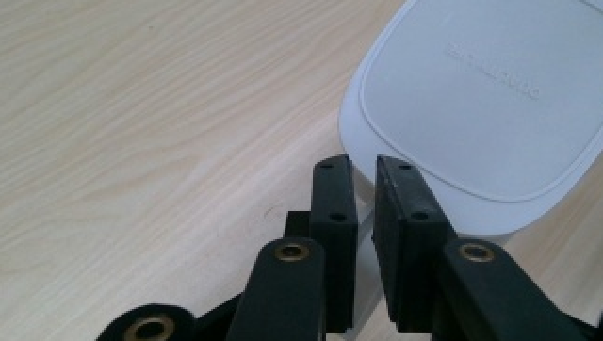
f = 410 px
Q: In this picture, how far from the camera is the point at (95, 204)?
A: The camera is 24.1 centimeters from the point at (95, 204).
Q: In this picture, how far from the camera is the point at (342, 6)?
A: The camera is 35.0 centimeters from the point at (342, 6).
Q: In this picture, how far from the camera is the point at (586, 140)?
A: The camera is 11.4 centimeters from the point at (586, 140).
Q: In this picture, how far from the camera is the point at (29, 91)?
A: The camera is 28.9 centimeters from the point at (29, 91).
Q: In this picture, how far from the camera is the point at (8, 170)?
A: The camera is 25.3 centimeters from the point at (8, 170).
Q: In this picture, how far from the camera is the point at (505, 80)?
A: The camera is 13.0 centimeters from the point at (505, 80).
